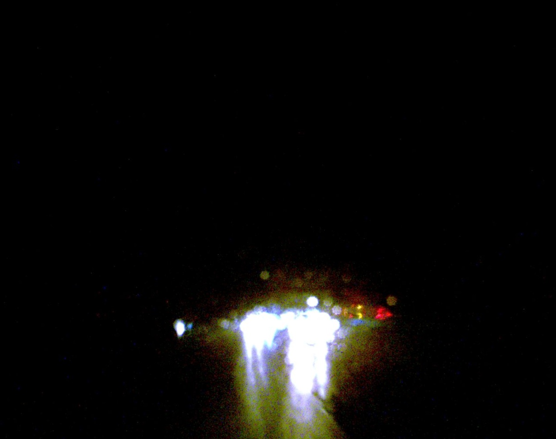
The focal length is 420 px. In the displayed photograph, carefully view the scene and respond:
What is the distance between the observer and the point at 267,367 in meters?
12.6

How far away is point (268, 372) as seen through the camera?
11.4 metres

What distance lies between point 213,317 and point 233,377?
1616 inches

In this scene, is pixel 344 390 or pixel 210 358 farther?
pixel 210 358

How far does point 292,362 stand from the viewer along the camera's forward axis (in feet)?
45.9

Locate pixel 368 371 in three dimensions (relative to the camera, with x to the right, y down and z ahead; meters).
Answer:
(2.54, 4.15, 11.49)

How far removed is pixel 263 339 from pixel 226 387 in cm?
1768

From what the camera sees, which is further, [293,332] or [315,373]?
[293,332]

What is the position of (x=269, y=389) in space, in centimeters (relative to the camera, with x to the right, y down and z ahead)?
(-15, 366, 884)

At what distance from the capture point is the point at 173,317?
1235 inches

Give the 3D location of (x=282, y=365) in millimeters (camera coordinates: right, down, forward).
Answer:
(178, 4583, 13013)

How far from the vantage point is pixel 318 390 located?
8.63 metres

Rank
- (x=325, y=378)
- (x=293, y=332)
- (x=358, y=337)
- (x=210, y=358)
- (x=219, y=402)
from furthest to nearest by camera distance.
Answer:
(x=358, y=337) → (x=293, y=332) → (x=210, y=358) → (x=325, y=378) → (x=219, y=402)

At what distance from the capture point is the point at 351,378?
10.2 meters

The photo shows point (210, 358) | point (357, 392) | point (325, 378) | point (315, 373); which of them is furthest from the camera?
point (210, 358)

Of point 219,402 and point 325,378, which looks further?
point 325,378

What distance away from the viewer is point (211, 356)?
15.9 metres

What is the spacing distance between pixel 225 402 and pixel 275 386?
195cm

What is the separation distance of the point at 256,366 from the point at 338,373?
2777 mm

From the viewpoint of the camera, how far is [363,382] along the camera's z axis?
31.7ft

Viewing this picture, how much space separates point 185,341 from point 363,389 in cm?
1899

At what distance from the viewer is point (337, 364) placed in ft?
42.6

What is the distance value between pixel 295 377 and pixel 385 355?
631 cm
